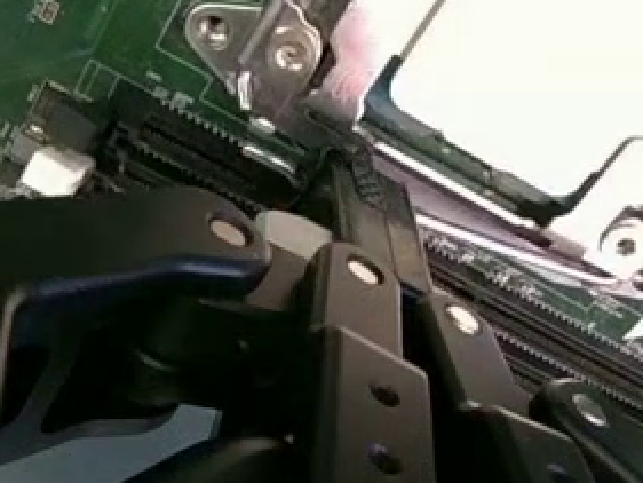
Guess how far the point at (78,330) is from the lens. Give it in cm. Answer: 9.7 cm
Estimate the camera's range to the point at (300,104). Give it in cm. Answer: 15.5 cm
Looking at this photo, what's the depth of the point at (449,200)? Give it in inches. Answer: 6.5 in
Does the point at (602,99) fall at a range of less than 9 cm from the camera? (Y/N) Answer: N
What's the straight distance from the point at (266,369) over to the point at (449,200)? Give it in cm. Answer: 6.3 cm
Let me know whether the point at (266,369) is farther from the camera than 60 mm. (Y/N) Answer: Y
